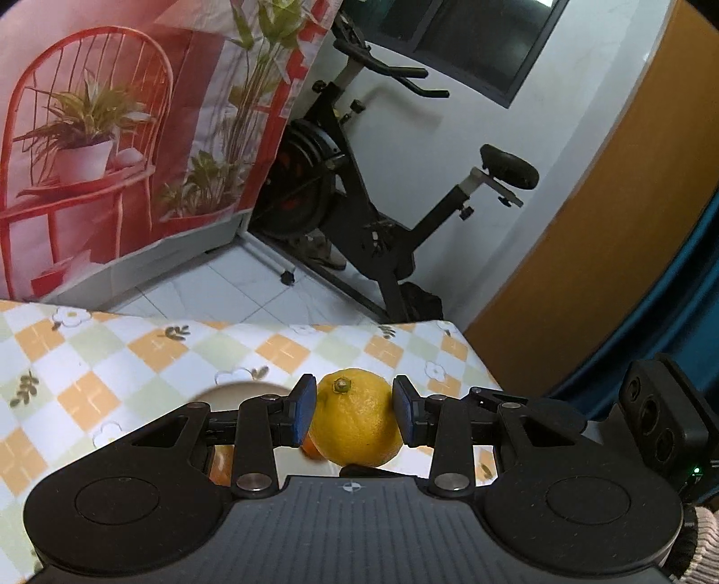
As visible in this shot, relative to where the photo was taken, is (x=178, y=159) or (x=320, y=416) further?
(x=178, y=159)

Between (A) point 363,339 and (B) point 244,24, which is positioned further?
(B) point 244,24

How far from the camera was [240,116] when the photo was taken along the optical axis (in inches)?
32.85

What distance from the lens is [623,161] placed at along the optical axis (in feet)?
1.726

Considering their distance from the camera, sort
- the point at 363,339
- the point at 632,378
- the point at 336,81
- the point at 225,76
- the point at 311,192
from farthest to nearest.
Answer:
the point at 311,192, the point at 336,81, the point at 225,76, the point at 363,339, the point at 632,378

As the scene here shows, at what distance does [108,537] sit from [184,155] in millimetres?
933

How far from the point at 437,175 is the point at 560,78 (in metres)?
0.689

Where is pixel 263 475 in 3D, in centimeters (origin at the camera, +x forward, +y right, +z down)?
(6.4, -1.9, 3.7)

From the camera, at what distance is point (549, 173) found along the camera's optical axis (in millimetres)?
1078

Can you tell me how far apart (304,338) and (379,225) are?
650 mm

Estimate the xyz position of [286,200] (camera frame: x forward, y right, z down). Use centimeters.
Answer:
(125.6, -25.7, -40.2)

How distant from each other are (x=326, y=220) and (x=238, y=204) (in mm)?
349

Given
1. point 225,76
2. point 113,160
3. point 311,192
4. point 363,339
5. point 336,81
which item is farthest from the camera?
point 311,192

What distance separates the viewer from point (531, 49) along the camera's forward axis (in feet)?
2.963

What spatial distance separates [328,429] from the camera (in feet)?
0.509

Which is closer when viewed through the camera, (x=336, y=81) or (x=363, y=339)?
(x=363, y=339)

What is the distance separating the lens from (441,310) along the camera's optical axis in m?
1.428

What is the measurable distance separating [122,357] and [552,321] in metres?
0.896

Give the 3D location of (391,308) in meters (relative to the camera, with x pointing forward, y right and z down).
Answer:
(1.316, 0.155, 0.019)

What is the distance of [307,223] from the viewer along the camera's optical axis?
128.8 centimetres

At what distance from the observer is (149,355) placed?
0.328 m

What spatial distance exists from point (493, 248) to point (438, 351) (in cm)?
92.0

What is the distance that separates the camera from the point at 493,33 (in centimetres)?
96.7
